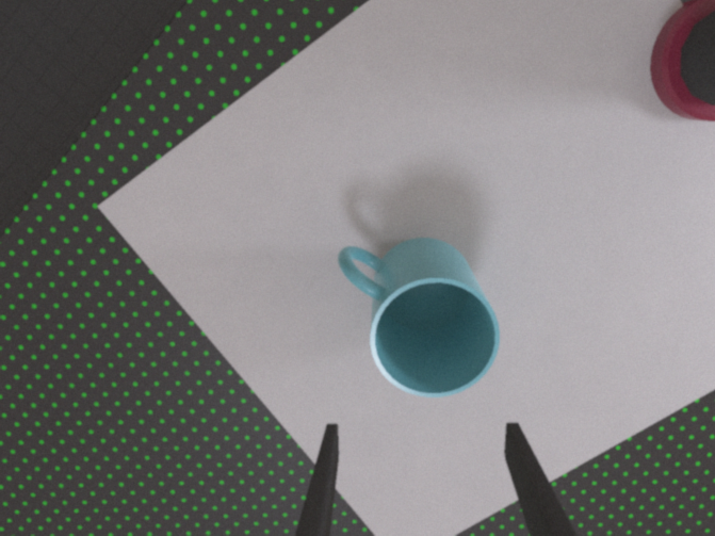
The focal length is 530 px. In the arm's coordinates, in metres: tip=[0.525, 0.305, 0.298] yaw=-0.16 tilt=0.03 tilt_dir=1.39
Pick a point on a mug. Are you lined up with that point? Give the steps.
Mug: at (426, 318)
Spot straight below the gripper: (396, 221)
Error right in the image ≈ 0.025 m
Error up in the image ≈ -0.082 m
Image right, in the arm's axes = (cos(yaw), sin(yaw)) = (cos(-0.16), sin(-0.16)) = (0.987, -0.159)
Image up, in the arm's axes = (-sin(yaw), cos(yaw)) = (0.159, 0.987)
Move = error right * image right + error up * image up = 0.025 * (0.987, -0.159) + (-0.082) * (0.159, 0.987) = (0.012, -0.085) m
New position = tip + move = (0.525, 0.305) + (0.012, -0.085) = (0.537, 0.220) m
Distance to move = sqrt(0.012^2 + (-0.085)^2) = 0.086 m
Lined up (within 0.02 m)? 0.086 >= 0.02, so no
